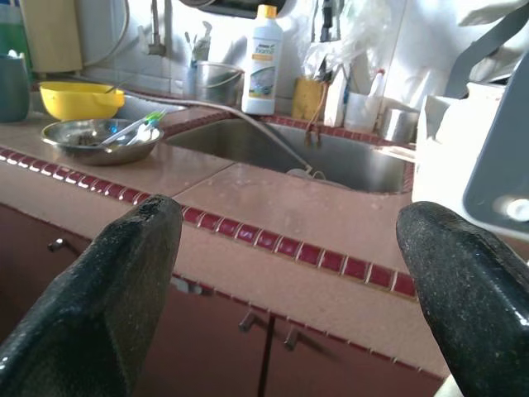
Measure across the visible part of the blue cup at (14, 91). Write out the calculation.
Physical size ≈ 9.2 cm
Endpoints: (14, 58), (14, 121)
Apparent size = 121 - 58 = 63 px
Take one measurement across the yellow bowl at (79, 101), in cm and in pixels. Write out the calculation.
Physical size ≈ 11.6 cm
Endpoints: (43, 101), (124, 101)
Apparent size = 124 - 43 = 81 px
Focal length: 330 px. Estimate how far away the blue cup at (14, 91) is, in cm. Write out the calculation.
Depth = focal length · physical size / apparent size = 330 · 9.2 / 63 = 48.2 cm
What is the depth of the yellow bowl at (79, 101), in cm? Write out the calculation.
Depth = focal length · physical size / apparent size = 330 · 11.6 / 81 = 47.3 cm
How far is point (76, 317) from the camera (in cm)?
5.3
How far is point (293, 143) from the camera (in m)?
0.765
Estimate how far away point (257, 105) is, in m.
0.765
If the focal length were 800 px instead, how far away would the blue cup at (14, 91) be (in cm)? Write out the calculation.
Depth = focal length · physical size / apparent size = 800 · 9.2 / 63 = 116.8 cm
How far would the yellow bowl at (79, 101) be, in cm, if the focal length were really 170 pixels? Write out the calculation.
Depth = focal length · physical size / apparent size = 170 · 11.6 / 81 = 24.3 cm
